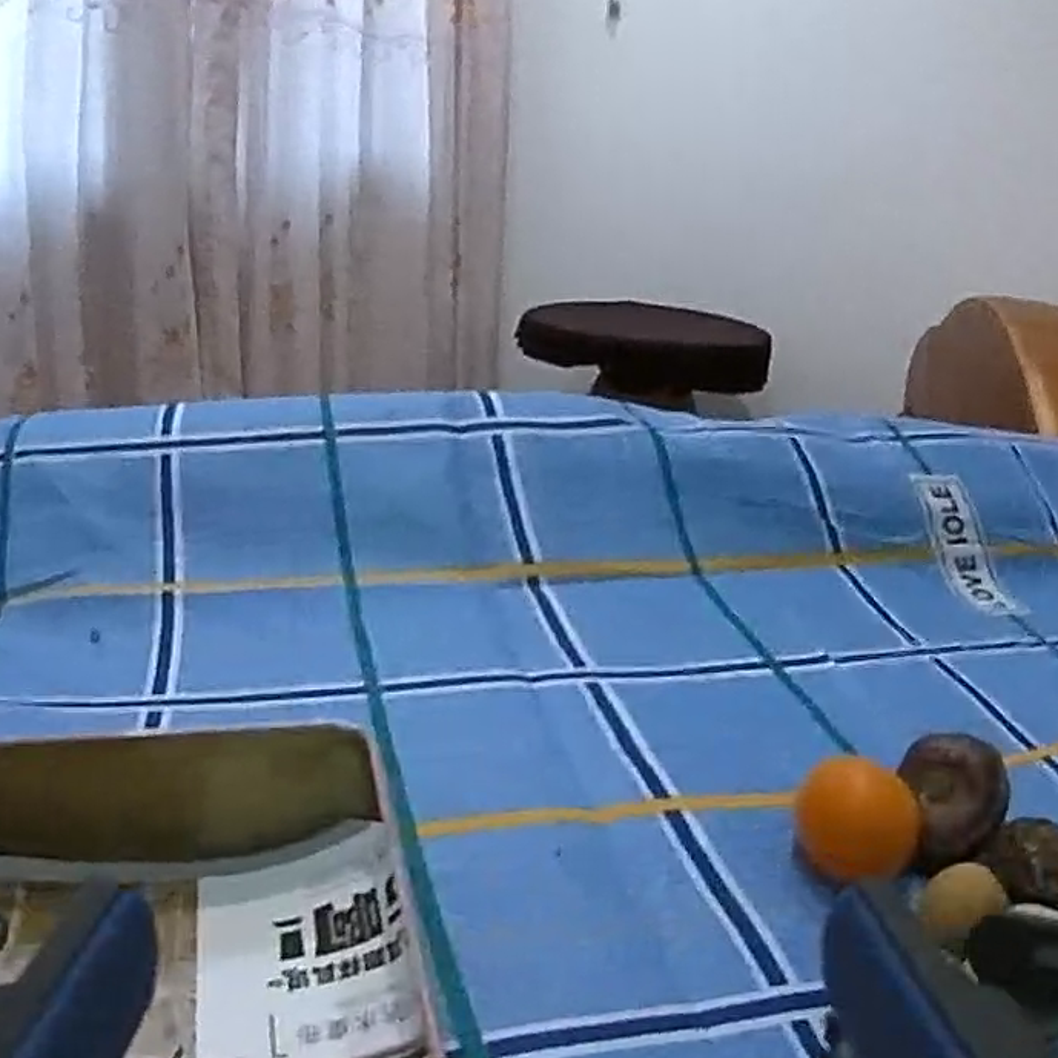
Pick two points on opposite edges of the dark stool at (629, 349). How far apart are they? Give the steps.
Physical size: about 58.7 cm
Edges: (516, 331), (769, 373)
Apparent size = sqrt((769 - 516)^2 + (373 - 331)^2) = 256 px
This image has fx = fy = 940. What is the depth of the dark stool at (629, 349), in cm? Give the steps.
Depth = focal length * physical size / apparent size = 940 * 58.7 / 256 = 215.5 cm
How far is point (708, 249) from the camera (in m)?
2.366
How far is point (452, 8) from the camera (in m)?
1.920
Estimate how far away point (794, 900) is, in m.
0.244
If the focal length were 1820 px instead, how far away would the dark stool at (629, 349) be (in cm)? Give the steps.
Depth = focal length * physical size / apparent size = 1820 * 58.7 / 256 = 417.3 cm
